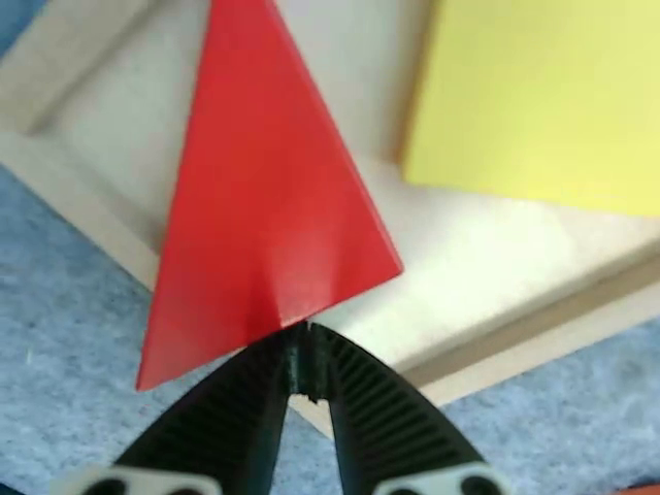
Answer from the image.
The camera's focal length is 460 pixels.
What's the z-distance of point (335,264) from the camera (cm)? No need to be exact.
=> 11 cm
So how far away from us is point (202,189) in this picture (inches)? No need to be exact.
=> 4 in
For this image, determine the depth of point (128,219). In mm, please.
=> 99 mm
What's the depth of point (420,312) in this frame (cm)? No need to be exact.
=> 12 cm
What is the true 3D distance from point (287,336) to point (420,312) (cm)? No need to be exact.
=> 3 cm
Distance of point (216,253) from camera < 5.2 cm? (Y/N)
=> N
